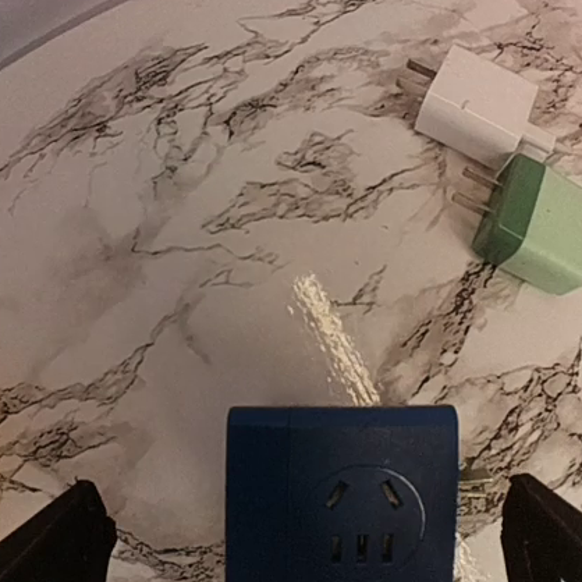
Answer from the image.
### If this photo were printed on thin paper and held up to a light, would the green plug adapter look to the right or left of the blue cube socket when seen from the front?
Right

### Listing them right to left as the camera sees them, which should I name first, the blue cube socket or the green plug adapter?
The green plug adapter

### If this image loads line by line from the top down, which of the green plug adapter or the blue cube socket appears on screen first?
The green plug adapter

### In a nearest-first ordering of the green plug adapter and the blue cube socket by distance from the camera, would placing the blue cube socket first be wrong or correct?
Correct

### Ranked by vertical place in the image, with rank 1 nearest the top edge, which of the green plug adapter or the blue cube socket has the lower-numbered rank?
The green plug adapter

